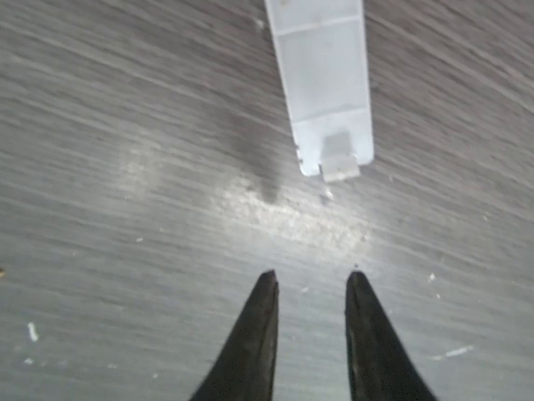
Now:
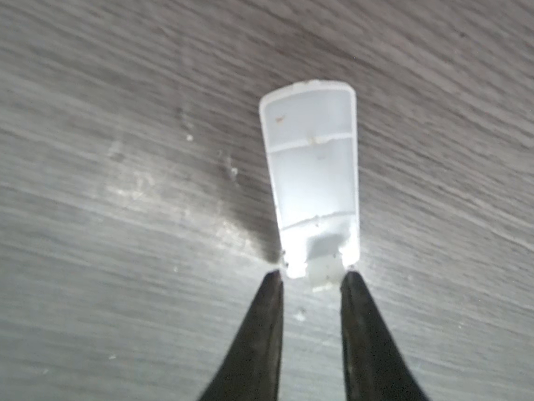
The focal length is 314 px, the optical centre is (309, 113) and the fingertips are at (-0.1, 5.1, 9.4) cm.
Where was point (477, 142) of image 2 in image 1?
out of view
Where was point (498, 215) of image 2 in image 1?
[530, 87]
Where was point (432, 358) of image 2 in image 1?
[456, 252]
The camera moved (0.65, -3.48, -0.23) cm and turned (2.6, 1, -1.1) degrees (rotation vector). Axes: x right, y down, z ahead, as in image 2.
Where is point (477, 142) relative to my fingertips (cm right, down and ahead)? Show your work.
In image 1: out of view, so can't triangulate
Estimated depth ≈ 9.6 cm
Right of the camera = (x - centre x) * depth / focal length = (477 - 309) * 9.6 / 314 = 5.1 cm
Down from the camera = (y - centre y) * depth / focal length = (142 - 113) * 9.6 / 314 = 0.9 cm
From the fingertips = (right, down, depth) - fingertips = (5.1, 0.9, 9.6) - (-0.1, 5.1, 9.4) = (5.2, -4.2, 0.2) cm
If I closed now, would that point be between the fingertips? no
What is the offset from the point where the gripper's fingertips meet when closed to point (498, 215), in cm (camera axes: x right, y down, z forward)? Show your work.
In image 1: (530, 87)
Lens distortion: small
Corrected for the turn = (530, 87) rotated by (-2.6, -1, 1.1) degrees = (522, 106)
Shift in y = 106 - 215 = -109 px
Pixels from centre = 106 - 113 = -7 px
Depth = (focal length * move down - pixels from centre * move ahead) / shift = (314 * (-3.48) - (-7) * (-0.23)) / (-109) = (-1092.72 - 1.61) / (-109) = -1094.33 / (-109) = 10.0 cm
Right of the camera = (x - centre x) * depth / focal length = (498 - 309) * 10.0 / 314 = 6.0 cm
Down from the camera = (y - centre y) * depth / focal length = (215 - 113) * 10.0 / 314 = 3.2 cm
From the fingertips = (right, down, depth) - fingertips = (6.0, 3.2, 10.0) - (-0.1, 5.1, 9.4) = (6.1, -1.9, 0.6) cm
If I closed now, would that point be between the fingertips? no
